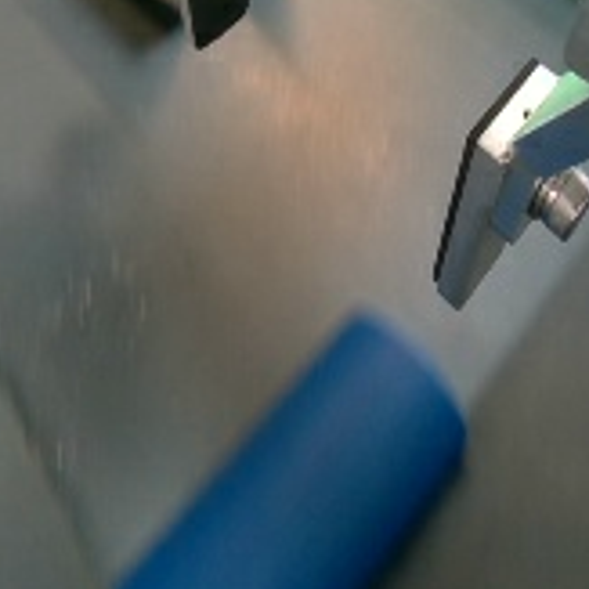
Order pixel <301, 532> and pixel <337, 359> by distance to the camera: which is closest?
pixel <301, 532>
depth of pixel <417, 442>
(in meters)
I'd estimate 0.166 metres.
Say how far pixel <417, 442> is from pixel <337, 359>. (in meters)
approx 0.031 metres
